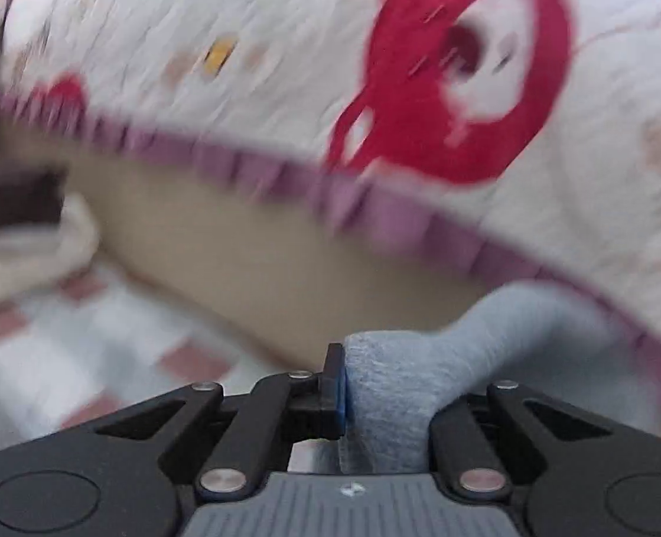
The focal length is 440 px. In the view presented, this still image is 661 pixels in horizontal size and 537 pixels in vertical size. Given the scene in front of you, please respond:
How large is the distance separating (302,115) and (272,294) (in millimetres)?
187

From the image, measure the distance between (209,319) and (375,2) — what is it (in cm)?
38.8

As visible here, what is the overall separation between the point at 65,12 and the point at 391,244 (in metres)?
0.627

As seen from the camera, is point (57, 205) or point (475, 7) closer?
point (475, 7)

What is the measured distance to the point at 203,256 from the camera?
493 millimetres

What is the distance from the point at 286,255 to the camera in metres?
0.443

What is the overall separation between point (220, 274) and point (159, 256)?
0.097 meters

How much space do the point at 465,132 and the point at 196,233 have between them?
0.319m

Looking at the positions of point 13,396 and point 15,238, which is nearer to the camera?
point 13,396

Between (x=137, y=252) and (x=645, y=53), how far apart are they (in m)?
0.588

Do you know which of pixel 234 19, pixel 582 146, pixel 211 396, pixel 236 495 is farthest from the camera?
pixel 234 19

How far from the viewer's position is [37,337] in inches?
15.30

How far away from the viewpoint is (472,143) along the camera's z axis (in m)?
0.305

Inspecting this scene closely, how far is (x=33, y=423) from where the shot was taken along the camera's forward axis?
29.2 centimetres

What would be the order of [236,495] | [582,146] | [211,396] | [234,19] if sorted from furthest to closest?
[234,19], [582,146], [211,396], [236,495]

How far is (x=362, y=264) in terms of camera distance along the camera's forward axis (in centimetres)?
40.8

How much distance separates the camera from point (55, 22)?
0.526m

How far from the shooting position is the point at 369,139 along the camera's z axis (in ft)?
1.122

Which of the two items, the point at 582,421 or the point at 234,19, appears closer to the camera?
the point at 582,421

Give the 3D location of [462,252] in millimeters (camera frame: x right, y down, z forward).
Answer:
(103, -12, 333)

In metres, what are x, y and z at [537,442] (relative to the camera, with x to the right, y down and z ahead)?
(0.036, 0.031, 0.068)

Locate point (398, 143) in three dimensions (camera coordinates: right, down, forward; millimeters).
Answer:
(51, -96, 327)

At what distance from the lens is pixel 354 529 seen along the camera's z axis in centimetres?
5.3
